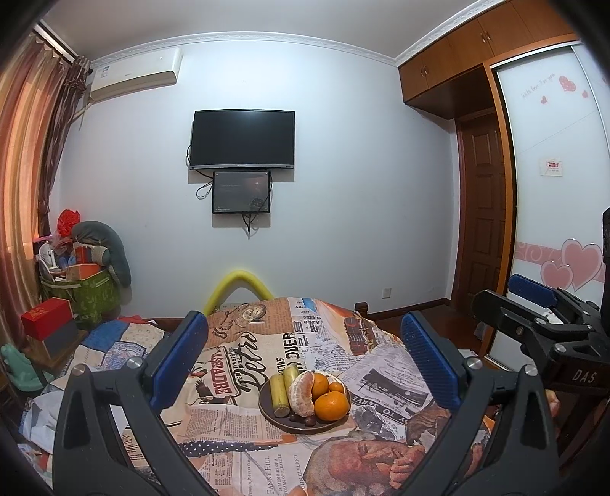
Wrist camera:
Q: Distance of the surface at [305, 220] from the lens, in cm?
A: 170.4
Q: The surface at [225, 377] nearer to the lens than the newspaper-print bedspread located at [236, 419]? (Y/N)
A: N
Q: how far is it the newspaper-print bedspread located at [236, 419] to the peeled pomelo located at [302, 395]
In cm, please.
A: 14.3
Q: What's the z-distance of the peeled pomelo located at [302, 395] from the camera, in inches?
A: 15.1
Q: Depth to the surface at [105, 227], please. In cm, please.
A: 119.6
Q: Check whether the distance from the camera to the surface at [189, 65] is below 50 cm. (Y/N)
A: N
